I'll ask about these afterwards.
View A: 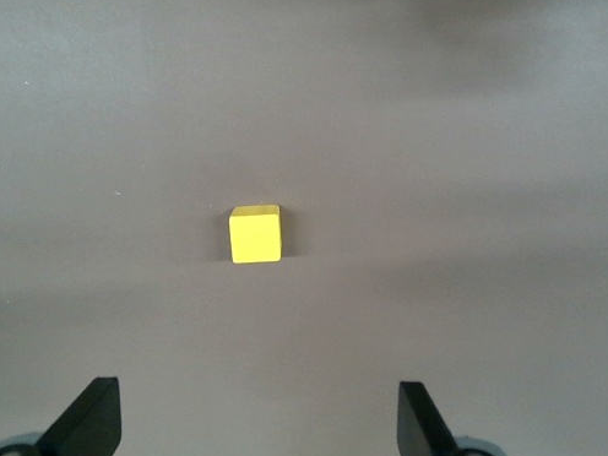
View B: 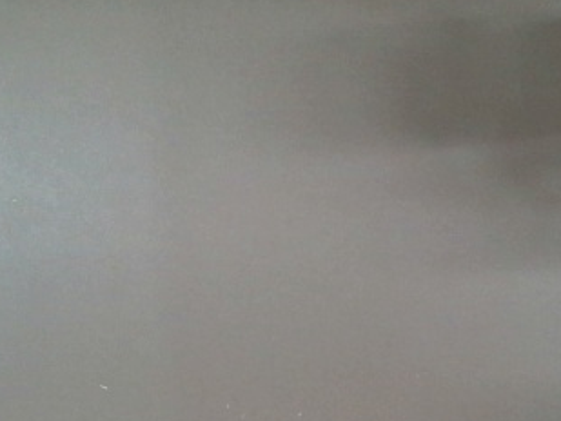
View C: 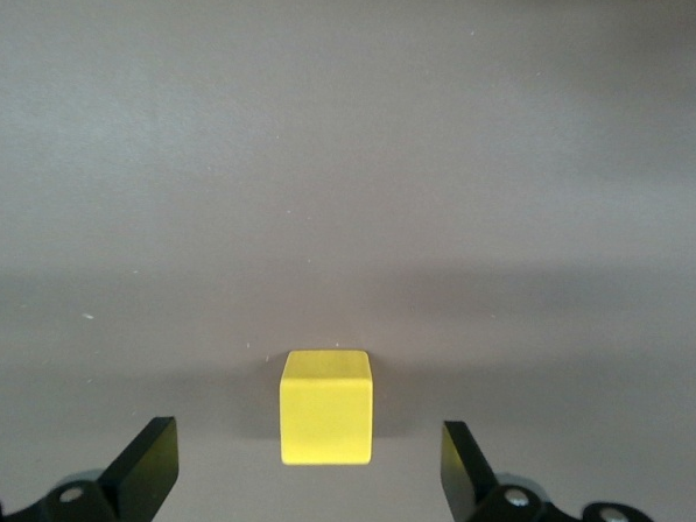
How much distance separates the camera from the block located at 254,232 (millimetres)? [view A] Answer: 477 mm.
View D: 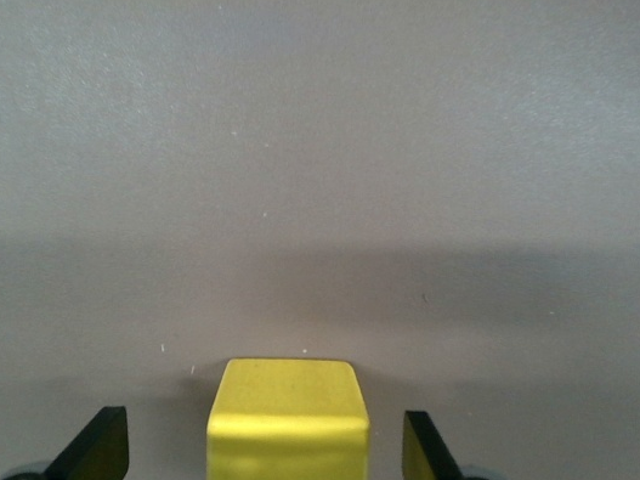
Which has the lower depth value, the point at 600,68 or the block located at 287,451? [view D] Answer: The block located at 287,451.
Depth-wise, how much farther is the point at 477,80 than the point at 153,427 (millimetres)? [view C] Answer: 127 mm.
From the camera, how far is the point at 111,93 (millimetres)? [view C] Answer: 261 mm.
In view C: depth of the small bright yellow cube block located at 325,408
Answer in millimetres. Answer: 239 mm.
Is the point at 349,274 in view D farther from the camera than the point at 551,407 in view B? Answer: No.
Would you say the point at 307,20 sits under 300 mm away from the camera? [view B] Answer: No.
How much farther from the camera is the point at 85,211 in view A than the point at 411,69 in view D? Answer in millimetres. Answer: 341 mm.
